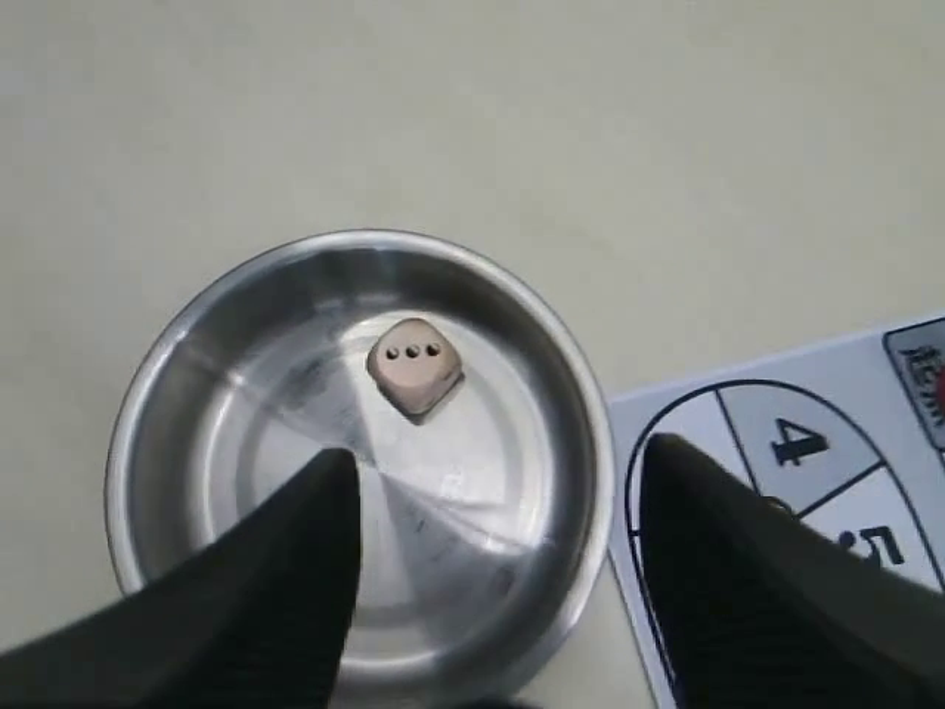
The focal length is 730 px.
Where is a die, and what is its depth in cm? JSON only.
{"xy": [412, 365], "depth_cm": 29.0}
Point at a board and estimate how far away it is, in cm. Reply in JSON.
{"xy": [827, 443], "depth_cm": 30.5}
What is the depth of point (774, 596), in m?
0.070
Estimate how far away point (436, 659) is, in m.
0.275
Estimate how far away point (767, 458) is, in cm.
30.3
